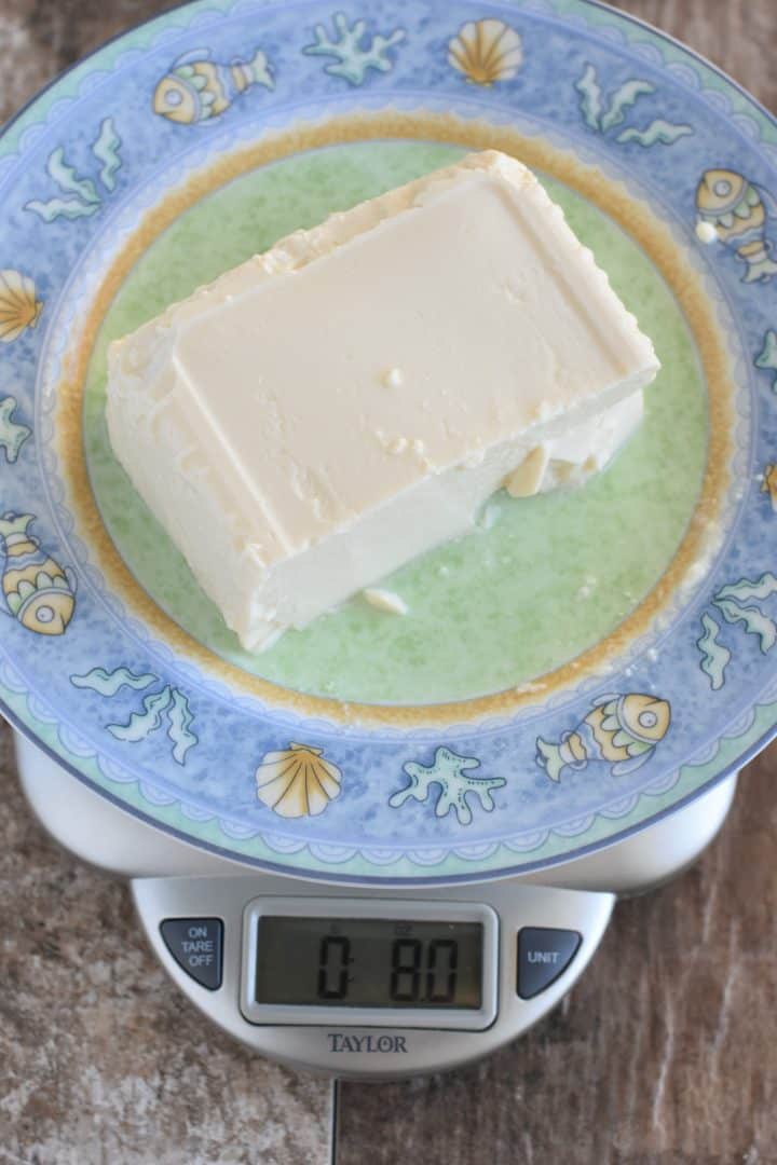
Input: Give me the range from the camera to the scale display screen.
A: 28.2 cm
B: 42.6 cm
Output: B: 42.6 cm
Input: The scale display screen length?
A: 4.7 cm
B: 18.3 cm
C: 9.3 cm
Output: A: 4.7 cm
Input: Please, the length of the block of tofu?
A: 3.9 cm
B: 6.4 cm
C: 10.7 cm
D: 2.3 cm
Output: C: 10.7 cm
